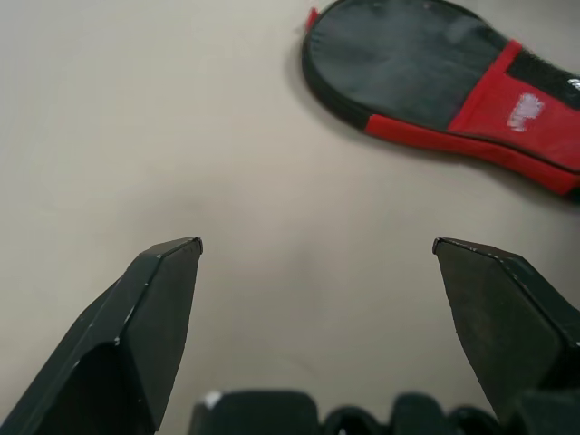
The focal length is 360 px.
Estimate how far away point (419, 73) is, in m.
0.233
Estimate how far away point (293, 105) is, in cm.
22.0
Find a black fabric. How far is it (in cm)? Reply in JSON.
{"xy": [405, 59], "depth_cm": 23.9}
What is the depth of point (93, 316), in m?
0.062
